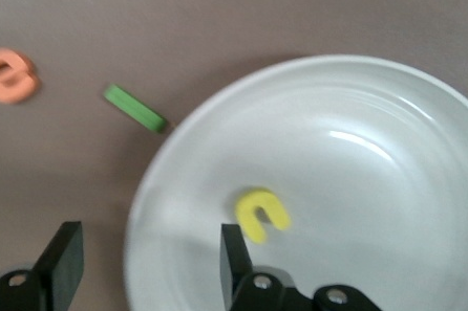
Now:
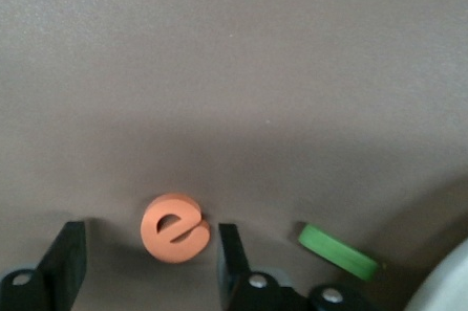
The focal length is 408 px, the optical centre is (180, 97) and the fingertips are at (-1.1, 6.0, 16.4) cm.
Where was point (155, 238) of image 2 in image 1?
out of view
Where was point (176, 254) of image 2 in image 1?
[9, 97]
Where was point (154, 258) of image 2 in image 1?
out of view
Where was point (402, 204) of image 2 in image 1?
[190, 77]
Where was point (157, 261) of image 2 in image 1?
out of view
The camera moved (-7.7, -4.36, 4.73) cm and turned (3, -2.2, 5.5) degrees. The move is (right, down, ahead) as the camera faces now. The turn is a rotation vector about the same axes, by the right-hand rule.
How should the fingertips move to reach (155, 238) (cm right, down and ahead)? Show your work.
Same point in image 1: out of view, so can't triangulate
Depth ≈ 15.9 cm
Right of the camera = (x - centre x) × depth / focal length = (155 - 180) × 15.9 / 408 = -1.0 cm
Down from the camera = (y - centre y) × depth / focal length = (238 - 97) × 15.9 / 408 = 5.5 cm
From the fingertips = (right, down, depth) - fingertips = (-1.0, 5.5, 15.9) - (-1.1, 6.0, 16.4) = (0.1, -0.5, -0.5) cm
If I closed now, would that point be between the fingertips? yes
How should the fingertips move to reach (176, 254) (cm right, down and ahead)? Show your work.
Same point in image 1: (9, 97)
Lens distortion: small
With the camera's turn undone = (9, 97) rotated by (-3, 2.2, -5.5) degrees = (29, 134)
Shift in x = 29 - 176 = -147 px
Pixels from centre = 29 - 180 = -151 px
Depth = (focal length × move right - pixels from centre × move ahead) / shift = (408 × (-7.7) - (-151) × 4.73) / (-147) = (-3141.6 - (-714.23)) / (-147) = -2427.37 / (-147) = 16.5 cm
Right of the camera = (x - centre x) × depth / focal length = (176 - 180) × 16.5 / 408 = -0.2 cm
Down from the camera = (y - centre y) × depth / focal length = (254 - 97) × 16.5 / 408 = 6.3 cm
From the fingertips = (right, down, depth) - fingertips = (-0.2, 6.3, 16.5) - (-1.1, 6.0, 16.4) = (0.9, 0.3, 0.1) cm
If I closed now, would that point be between the fingertips? yes
